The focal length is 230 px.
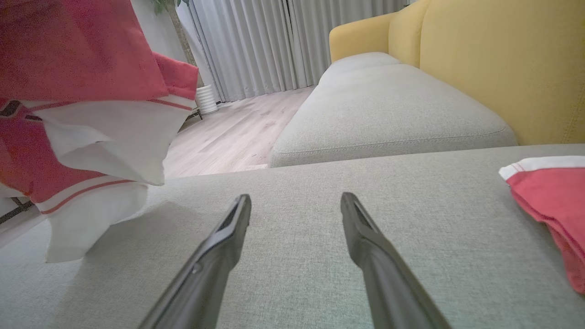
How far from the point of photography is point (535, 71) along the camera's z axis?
1.336 feet

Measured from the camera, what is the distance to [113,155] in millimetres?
225

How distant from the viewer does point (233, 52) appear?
3.378m

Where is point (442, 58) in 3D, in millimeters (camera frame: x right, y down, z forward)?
(615, -515, 904)

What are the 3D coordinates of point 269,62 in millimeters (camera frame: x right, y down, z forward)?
(-341, -1801, 3348)

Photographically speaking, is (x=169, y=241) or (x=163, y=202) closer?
(x=169, y=241)

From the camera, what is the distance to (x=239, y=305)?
180 mm

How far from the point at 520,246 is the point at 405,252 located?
86 mm

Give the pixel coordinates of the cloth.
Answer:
[82, 69]

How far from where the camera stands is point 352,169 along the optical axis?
34.1 centimetres

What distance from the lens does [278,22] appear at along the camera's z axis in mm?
3053

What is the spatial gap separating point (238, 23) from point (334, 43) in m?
1.653

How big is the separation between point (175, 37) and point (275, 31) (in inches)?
52.76

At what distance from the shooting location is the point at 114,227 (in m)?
0.328

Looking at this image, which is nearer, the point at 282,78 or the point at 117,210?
the point at 117,210

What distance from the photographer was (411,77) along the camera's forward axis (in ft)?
2.782

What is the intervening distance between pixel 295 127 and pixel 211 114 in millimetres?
2856

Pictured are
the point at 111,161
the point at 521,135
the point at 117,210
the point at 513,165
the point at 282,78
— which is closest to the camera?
the point at 513,165
